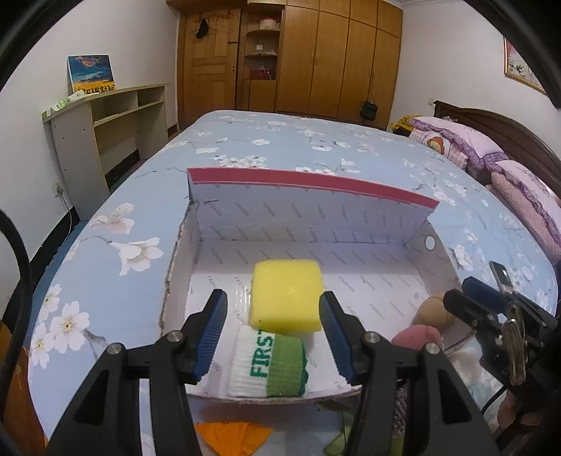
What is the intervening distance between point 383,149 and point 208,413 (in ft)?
3.16

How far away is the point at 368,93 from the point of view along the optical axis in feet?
7.08

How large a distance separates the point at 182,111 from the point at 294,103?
1700 mm

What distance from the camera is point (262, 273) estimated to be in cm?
18.5

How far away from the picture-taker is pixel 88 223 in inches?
10.61

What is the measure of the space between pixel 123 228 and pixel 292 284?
0.757 ft

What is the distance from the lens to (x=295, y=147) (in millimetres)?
556

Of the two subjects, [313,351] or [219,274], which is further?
[219,274]

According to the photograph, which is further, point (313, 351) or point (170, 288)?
point (313, 351)

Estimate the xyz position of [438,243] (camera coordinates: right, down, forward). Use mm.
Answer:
(202, 5, 203)

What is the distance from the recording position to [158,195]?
31.0cm

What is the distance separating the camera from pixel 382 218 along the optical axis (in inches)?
8.81

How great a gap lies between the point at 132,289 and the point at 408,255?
0.34m

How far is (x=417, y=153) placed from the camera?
2.740ft

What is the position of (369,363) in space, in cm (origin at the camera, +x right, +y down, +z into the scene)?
(3.6, 4.5, 6.3)

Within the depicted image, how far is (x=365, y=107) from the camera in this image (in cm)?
221.1

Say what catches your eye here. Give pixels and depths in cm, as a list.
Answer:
- cardboard box (309, 207): 21.1 cm
- yellow sponge (286, 296): 16.4 cm
- rolled sock (268, 365): 12.3 cm

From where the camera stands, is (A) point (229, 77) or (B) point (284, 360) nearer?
(B) point (284, 360)
